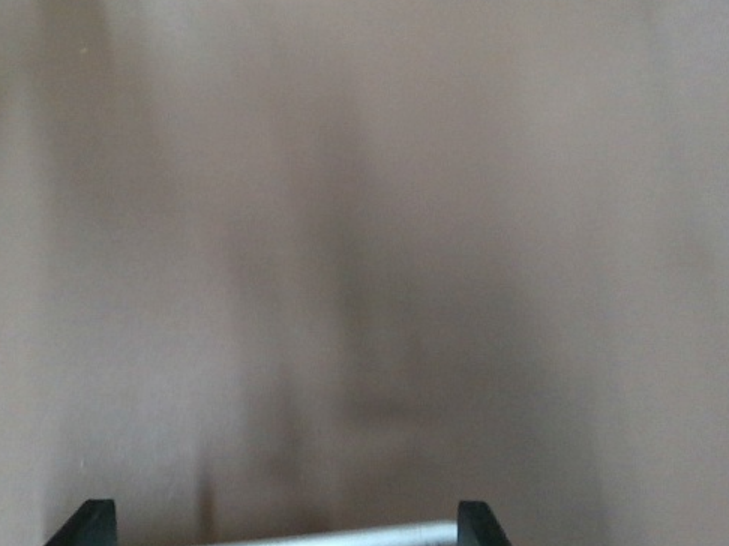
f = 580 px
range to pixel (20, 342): 353 mm
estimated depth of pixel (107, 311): 367 mm
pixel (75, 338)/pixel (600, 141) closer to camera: pixel (75, 338)
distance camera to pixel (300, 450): 372 mm
